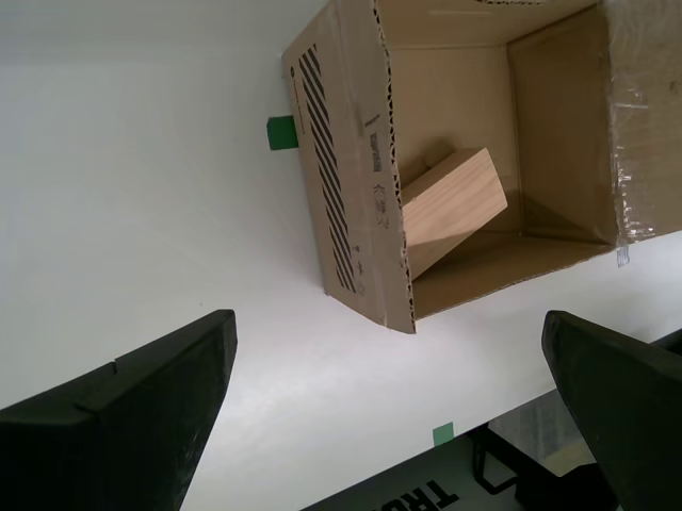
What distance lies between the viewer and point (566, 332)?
9.6 cm

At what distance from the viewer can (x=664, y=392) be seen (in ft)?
0.228

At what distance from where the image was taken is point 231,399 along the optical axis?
33.1 cm

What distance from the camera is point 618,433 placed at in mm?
80

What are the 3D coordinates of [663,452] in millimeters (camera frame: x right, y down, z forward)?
(52, 33, 70)

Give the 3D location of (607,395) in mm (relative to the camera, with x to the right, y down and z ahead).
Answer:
(51, 27, 82)

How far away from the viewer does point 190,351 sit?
0.267 ft

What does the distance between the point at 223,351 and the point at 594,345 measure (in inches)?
3.18

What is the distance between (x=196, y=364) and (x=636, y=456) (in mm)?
85

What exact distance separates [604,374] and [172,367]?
8.4cm

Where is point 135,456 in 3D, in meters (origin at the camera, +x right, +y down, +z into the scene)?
(-0.035, 0.032, 0.065)

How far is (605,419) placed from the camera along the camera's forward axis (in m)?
0.083

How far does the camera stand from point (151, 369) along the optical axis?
0.070 m

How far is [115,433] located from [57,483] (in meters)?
0.010

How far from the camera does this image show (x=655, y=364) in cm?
7.3

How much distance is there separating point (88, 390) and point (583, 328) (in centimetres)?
9.6

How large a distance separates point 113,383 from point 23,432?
0.019 meters

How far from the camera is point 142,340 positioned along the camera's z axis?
301 millimetres
